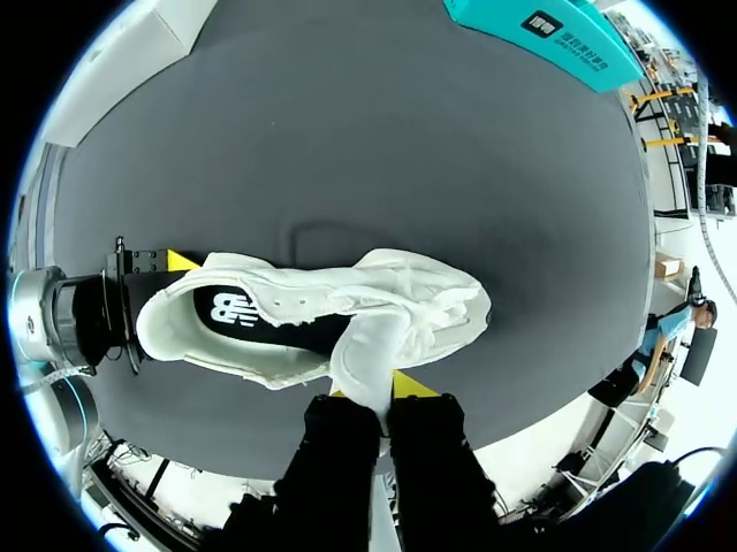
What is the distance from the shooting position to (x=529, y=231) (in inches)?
10.09

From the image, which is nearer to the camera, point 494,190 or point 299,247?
point 299,247

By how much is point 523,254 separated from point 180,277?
396 millimetres

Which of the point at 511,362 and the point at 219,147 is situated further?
the point at 511,362

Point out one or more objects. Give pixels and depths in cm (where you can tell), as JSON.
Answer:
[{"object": "dark insole", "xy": [249, 316], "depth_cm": 16.7}, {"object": "tongue", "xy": [371, 352]}]

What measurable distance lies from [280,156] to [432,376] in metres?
0.289

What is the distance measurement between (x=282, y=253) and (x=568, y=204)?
0.375m

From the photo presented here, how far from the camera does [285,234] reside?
0.211 metres

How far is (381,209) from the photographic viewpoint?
0.223 meters

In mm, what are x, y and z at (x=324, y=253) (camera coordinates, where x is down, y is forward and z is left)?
(-28, 221, 58)

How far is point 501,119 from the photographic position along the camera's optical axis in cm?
22.5

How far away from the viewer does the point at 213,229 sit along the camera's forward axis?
0.642 ft

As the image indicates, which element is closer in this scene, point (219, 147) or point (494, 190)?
point (219, 147)

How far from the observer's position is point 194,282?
0.129 meters

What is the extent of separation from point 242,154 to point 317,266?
143mm

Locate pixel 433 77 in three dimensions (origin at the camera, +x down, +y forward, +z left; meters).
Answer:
(-0.240, 0.202, -0.056)

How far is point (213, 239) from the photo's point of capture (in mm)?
198

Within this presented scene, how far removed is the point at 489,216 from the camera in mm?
244
